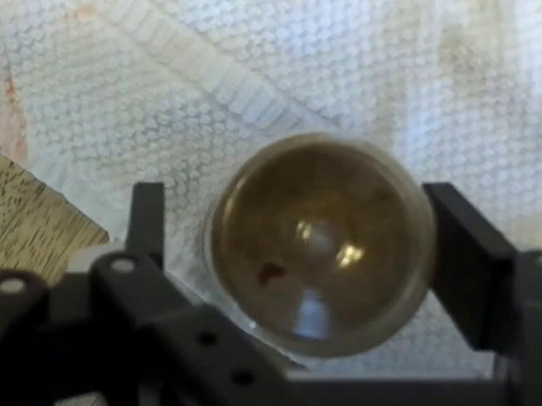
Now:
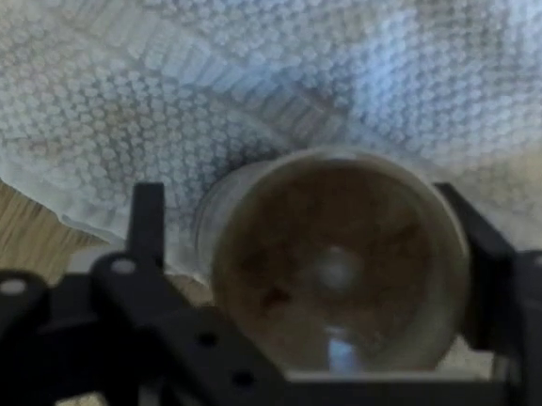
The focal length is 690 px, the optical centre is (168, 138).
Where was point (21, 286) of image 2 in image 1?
on the gripper
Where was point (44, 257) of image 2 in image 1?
hidden
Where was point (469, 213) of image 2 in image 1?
on the gripper
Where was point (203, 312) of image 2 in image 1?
on the gripper
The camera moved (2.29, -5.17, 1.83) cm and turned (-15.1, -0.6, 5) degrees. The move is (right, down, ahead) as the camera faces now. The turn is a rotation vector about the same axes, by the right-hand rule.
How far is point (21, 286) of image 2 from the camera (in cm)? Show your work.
Same point in image 1: it moves with the camera, so can't triangulate
Depth ≈ 11.4 cm
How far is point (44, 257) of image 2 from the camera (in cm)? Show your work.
Same point in image 1: hidden, so can't triangulate
Depth ≈ 24.8 cm
